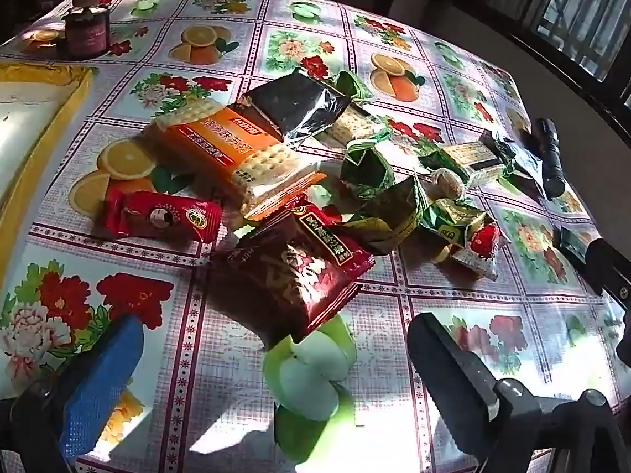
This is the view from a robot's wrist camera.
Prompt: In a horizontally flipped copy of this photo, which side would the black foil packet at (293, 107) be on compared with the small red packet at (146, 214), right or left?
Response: Left

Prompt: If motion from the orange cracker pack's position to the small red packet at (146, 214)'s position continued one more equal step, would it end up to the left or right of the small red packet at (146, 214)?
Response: Left

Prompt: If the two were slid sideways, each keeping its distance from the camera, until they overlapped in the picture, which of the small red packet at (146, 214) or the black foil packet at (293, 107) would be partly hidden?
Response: The black foil packet

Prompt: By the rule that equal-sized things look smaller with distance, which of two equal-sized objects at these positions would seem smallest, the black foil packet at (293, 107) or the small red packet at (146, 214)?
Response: The black foil packet

